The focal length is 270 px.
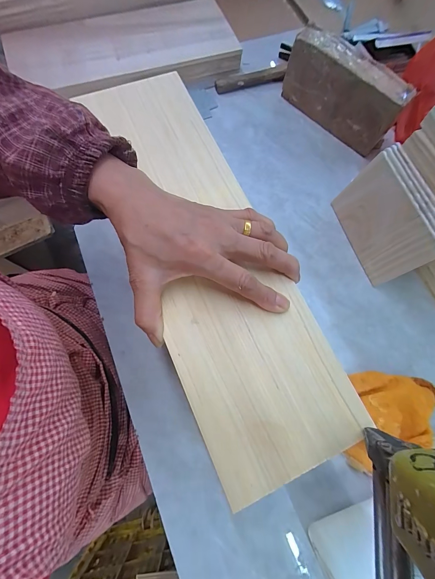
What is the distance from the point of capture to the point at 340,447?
0.634 feet

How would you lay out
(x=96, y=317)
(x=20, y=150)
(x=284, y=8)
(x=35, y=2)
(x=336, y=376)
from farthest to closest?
(x=284, y=8)
(x=35, y=2)
(x=96, y=317)
(x=336, y=376)
(x=20, y=150)

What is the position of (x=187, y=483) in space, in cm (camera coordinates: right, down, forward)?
(-3.6, 23.3, 31.8)

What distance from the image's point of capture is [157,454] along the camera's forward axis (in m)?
0.33

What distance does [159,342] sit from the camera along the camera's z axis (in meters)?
0.21

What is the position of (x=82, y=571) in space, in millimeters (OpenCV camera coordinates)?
(-348, 729, 685)

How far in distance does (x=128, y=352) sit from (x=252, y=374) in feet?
0.70

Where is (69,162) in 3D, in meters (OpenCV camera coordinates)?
(-0.103, -0.089, 0.185)

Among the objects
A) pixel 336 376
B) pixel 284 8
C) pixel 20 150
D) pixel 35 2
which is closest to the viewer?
pixel 20 150

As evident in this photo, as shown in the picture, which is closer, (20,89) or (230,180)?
(20,89)

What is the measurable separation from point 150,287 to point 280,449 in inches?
5.98

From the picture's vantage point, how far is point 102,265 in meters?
0.40

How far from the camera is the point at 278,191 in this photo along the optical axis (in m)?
0.44

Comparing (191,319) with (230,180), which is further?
(230,180)

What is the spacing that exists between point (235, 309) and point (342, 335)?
0.767 feet

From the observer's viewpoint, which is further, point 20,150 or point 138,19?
point 138,19

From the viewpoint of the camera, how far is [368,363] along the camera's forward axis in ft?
1.22

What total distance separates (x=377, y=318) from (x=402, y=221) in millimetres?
138

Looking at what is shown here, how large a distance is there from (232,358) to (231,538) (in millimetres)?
250

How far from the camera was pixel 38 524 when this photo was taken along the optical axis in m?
0.14

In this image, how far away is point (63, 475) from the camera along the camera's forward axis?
167 mm

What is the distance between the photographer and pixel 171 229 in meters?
0.19

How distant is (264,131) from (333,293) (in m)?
0.33
